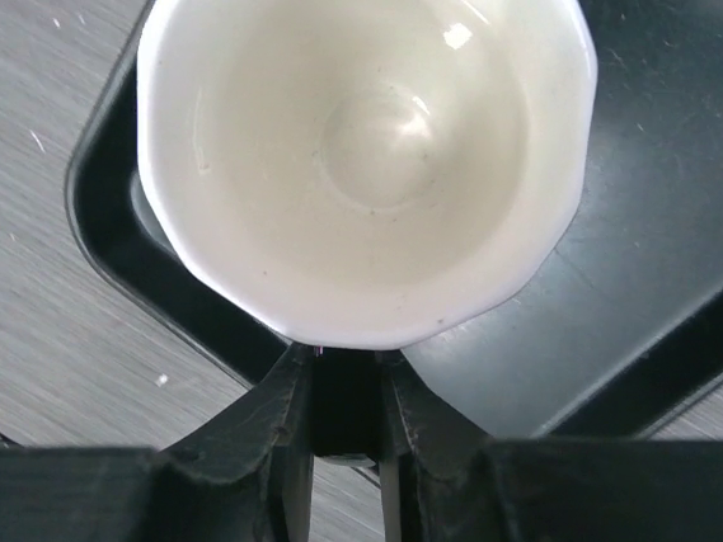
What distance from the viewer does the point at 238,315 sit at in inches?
9.78

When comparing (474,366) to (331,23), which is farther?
(474,366)

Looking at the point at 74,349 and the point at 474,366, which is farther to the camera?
the point at 74,349

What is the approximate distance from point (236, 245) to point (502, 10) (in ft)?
0.213

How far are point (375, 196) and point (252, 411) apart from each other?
0.057 m

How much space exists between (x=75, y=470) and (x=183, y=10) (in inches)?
3.32

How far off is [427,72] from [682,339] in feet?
0.527

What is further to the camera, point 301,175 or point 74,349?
point 74,349

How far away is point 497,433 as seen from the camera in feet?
0.808

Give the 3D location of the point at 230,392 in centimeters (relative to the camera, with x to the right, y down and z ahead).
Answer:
(-6.4, 6.0, 26.9)

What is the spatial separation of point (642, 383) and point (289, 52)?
7.38 inches

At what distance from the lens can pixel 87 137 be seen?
0.210 meters

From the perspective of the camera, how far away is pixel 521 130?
0.338 feet

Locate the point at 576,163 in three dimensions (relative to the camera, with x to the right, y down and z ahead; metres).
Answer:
(0.038, -0.019, 0.097)

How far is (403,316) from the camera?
0.103m

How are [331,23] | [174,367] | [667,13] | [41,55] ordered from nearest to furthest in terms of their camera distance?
[331,23] < [667,13] < [41,55] < [174,367]

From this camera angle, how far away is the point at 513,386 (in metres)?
0.237

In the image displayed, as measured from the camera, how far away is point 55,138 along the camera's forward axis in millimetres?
239

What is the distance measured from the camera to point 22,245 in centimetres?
26.2

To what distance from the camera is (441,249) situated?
0.111 m

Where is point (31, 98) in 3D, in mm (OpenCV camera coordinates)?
(-141, -74, 235)

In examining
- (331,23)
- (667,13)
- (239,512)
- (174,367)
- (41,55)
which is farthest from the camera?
(174,367)

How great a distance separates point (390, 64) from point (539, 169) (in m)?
0.042
